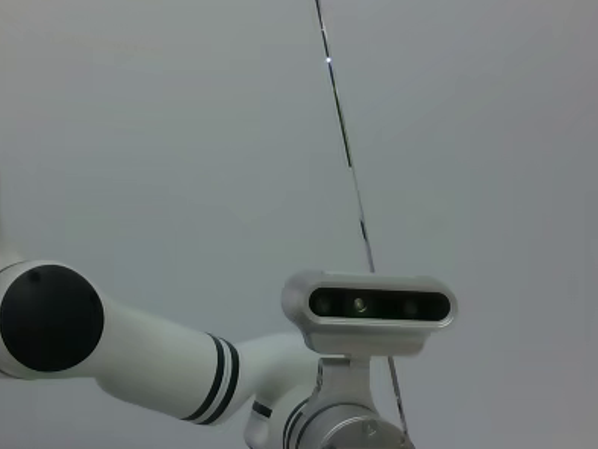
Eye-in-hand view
The spot at (413, 437): more than 0.5 metres from the lens or not? yes
Which is nearer to the camera, would you say: the spot at (594, 8) or the spot at (184, 384)? spot at (184, 384)
For this image, determine the depth of the spot at (554, 326). Measure in m. Round it. Just the number. 0.92
Between the spot at (244, 35) and the spot at (554, 326), what's the distance? Measure in m. Round it. Just the number. 0.42
Please tell me the depth of the spot at (26, 11) as seen from the camera. Measure in m. Round it. Just the number. 0.90
How far are the spot at (594, 8) and the spot at (413, 437) from each other? Measure in m. Round it. Just the number. 0.46
The spot at (184, 384) to the spot at (52, 239), how far? Measure in m. Round it. Just the number. 0.34
How far off is the spot at (244, 35) from whoever took this picture? Measure in m. Round it. Just the number. 0.91
